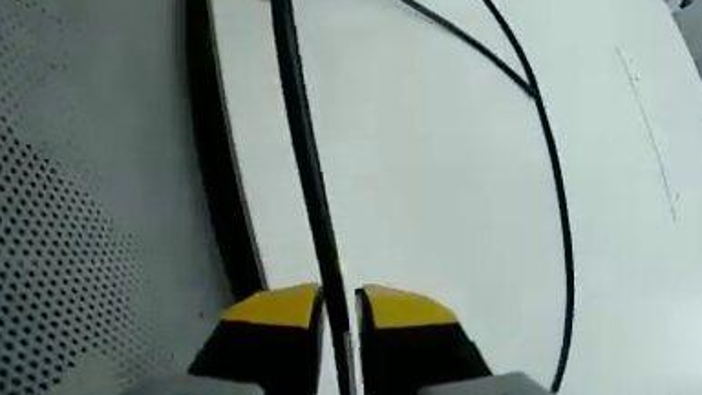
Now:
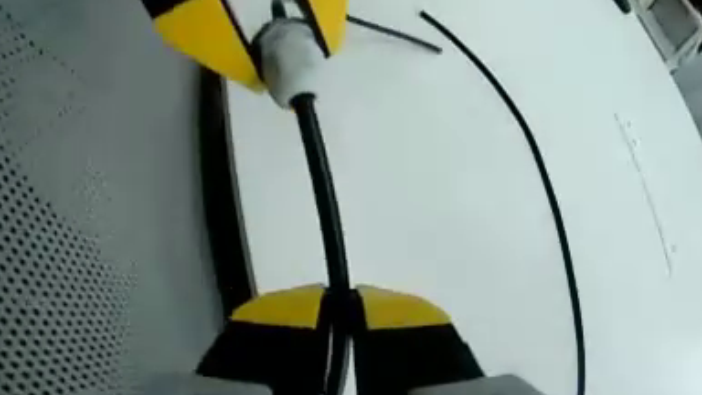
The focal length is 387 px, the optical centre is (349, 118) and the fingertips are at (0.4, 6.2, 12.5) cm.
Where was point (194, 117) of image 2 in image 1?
[183, 85]
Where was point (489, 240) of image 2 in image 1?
[485, 182]
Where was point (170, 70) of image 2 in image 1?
[155, 26]
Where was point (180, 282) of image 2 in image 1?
[179, 239]
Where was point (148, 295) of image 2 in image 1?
[151, 256]
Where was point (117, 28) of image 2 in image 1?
out of view
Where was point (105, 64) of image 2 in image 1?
[89, 21]
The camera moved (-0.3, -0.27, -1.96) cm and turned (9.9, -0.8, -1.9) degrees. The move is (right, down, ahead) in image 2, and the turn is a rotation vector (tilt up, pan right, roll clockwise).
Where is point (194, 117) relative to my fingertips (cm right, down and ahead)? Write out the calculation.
Match in image 1: (183, 85)
Lens distortion: too large to triangulate
Depth: about 25.9 cm
Right of the camera: about -10.9 cm
Down from the camera: about 0.0 cm
From the fingertips = (right, down, depth) - fingertips = (-10.9, 0.0, 25.9) - (0.4, 6.2, 12.5) = (-11.3, -6.2, 13.4) cm
Would the fingertips close on that exact spot? no
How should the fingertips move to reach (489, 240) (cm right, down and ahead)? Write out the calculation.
Match in image 1: (485, 182)
Lens distortion: too large to triangulate
Depth: about 30.0 cm
Right of the camera: about 11.8 cm
Down from the camera: about 10.3 cm
From the fingertips = (right, down, depth) - fingertips = (11.8, 10.3, 30.0) - (0.4, 6.2, 12.5) = (11.4, 4.1, 17.5) cm
Would the fingertips close on that exact spot? no
